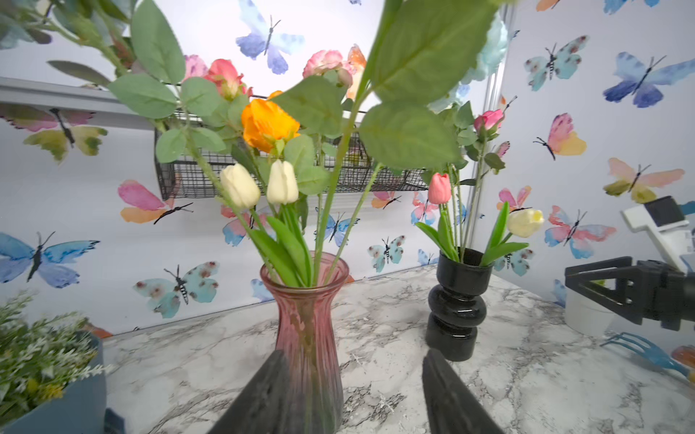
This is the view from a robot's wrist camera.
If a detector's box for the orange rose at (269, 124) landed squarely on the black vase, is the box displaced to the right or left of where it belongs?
right

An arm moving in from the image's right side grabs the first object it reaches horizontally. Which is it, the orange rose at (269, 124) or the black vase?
the black vase

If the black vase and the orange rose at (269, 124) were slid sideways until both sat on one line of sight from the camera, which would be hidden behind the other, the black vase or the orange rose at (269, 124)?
the black vase

